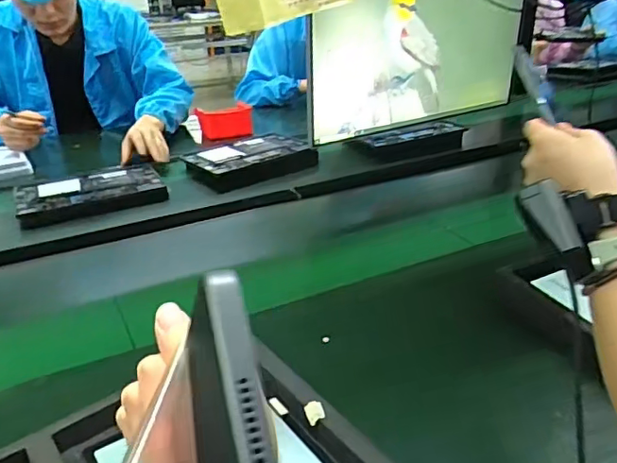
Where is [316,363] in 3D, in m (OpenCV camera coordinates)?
(0.009, 0.152, 0.641)

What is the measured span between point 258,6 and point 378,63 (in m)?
0.58

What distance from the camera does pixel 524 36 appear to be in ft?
5.75

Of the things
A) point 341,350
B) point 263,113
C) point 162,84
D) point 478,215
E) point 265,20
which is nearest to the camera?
point 265,20

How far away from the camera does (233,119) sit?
1.47 metres

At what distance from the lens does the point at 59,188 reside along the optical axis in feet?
3.63

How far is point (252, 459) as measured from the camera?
0.12 meters

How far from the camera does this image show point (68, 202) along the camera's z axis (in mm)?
1015

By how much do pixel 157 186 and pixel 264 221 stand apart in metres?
0.24

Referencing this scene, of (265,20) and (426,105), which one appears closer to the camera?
(265,20)

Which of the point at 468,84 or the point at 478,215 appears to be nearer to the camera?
the point at 478,215

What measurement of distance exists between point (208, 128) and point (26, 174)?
45.1 cm

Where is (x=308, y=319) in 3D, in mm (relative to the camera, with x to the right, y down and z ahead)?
(0, 106, 667)

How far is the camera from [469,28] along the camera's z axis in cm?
128.5

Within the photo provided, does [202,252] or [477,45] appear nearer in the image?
[202,252]

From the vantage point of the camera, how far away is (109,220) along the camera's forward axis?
1.04 m

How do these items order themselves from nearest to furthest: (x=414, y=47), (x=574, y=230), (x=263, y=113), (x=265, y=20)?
(x=574, y=230)
(x=265, y=20)
(x=414, y=47)
(x=263, y=113)

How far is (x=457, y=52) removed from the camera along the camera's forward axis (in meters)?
1.31

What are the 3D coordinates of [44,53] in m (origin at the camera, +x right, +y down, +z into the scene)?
(-0.715, -0.483, 1.513)

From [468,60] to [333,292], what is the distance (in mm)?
876

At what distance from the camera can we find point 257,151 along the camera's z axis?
1262mm

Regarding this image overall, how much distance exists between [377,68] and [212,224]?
439mm

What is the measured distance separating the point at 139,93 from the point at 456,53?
0.89 meters
